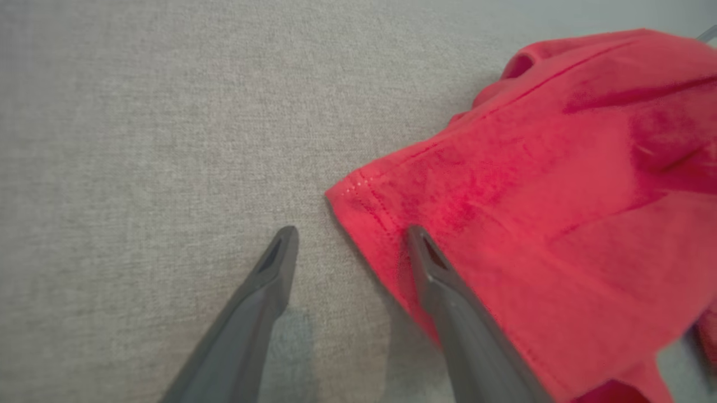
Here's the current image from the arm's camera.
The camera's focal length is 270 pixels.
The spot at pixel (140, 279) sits 8.4 centimetres from the camera.
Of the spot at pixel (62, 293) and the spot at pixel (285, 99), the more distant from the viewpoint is the spot at pixel (285, 99).
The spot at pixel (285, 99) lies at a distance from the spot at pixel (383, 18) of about 11.7 centimetres.
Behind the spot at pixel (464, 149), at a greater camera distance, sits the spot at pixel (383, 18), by 7.5 centimetres.
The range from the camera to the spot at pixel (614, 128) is 11.8 centimetres.
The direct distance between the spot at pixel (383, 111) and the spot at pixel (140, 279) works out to 12.7 centimetres.
